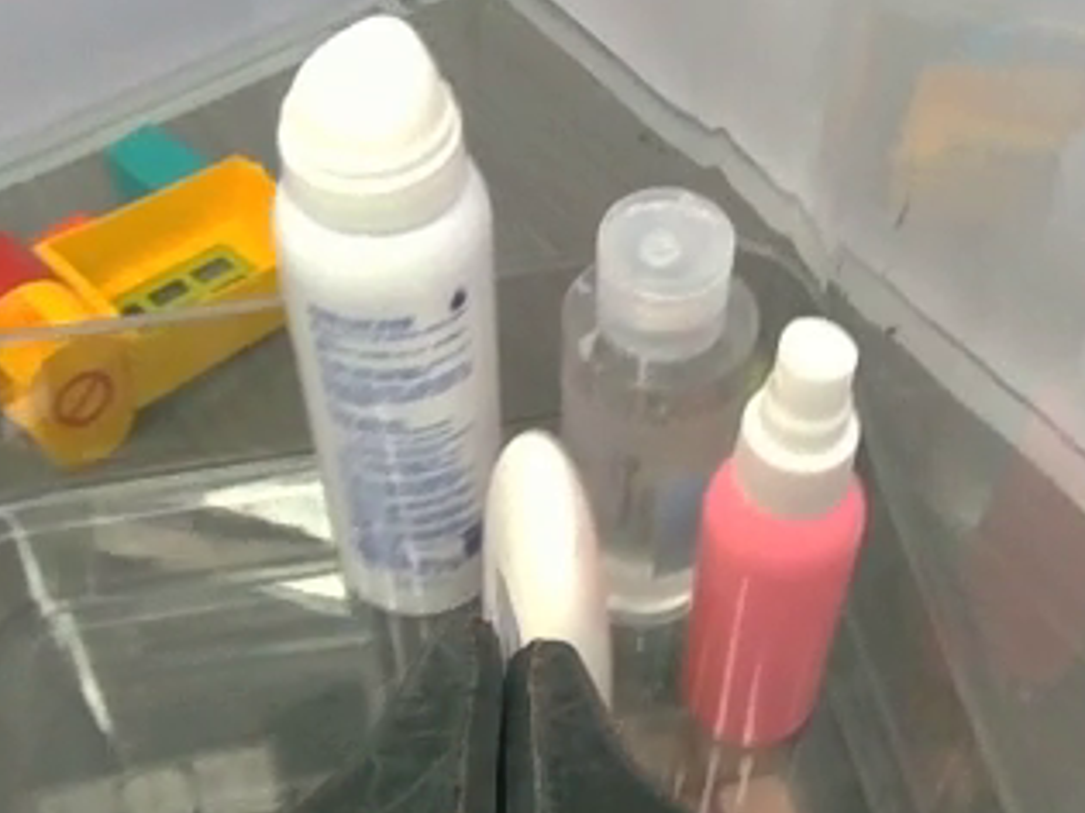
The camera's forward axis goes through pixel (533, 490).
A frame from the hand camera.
In centimeters, what is the displacement from the camera's optical center to the white oval compact? Use the axes x right, y down, z forward.

(0.2, 1.1, 27.8)

